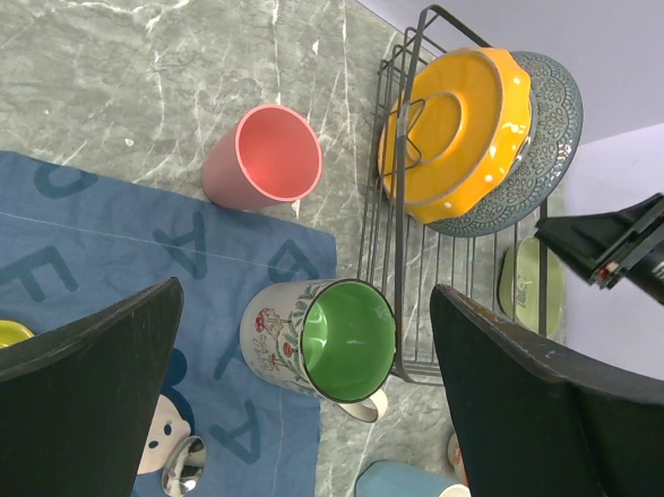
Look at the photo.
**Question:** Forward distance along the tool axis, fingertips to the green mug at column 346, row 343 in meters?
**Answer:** 0.114 metres

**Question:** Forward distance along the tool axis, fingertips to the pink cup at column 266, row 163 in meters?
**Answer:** 0.234 metres

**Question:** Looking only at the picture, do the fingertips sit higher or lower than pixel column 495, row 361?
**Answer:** Higher

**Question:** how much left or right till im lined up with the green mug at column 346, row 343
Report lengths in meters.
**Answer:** Right 0.029 metres

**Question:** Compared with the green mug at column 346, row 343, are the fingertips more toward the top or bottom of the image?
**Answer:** Top

